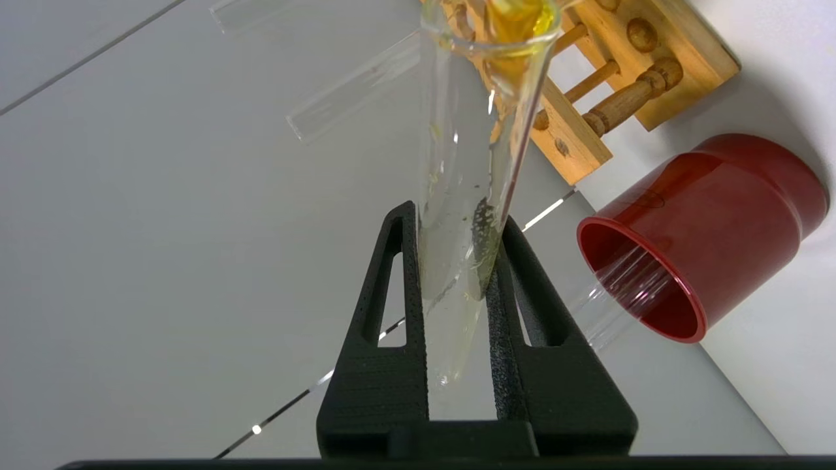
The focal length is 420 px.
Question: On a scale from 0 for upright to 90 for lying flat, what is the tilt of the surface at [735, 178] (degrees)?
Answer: 1

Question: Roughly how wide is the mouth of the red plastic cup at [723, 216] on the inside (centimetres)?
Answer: 7.2

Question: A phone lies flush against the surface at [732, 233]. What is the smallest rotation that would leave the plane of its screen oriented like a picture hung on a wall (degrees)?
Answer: 3

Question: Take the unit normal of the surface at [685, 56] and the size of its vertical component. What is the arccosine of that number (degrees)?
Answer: 6

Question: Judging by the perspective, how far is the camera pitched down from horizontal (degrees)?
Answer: 5

